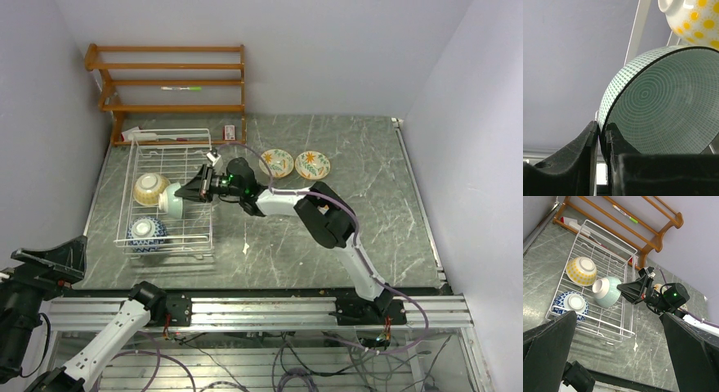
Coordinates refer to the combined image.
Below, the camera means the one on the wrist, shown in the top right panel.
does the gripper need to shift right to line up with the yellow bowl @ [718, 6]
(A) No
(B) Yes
B
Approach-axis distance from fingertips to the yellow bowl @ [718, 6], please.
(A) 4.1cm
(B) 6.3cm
B
